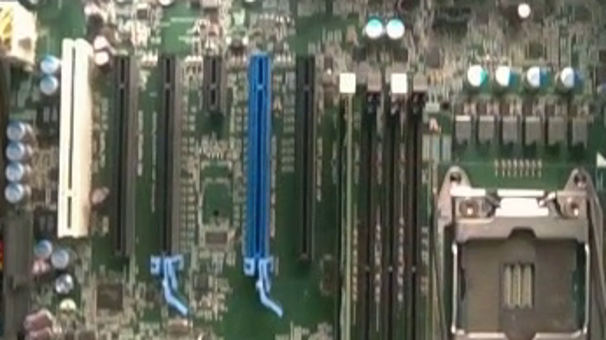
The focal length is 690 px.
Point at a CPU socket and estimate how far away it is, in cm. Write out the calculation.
Location: (517, 288)
Edge pixels: (435, 283), (591, 283)
Span in pixels = 591 − 435 = 156 px
Physical span ≈ 7.1 cm
Depth = focal length × physical span / span in pixels = 690 × 7.1 / 156 = 31.4 cm
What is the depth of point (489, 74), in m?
0.313
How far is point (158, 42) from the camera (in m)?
0.317
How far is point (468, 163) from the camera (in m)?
0.312
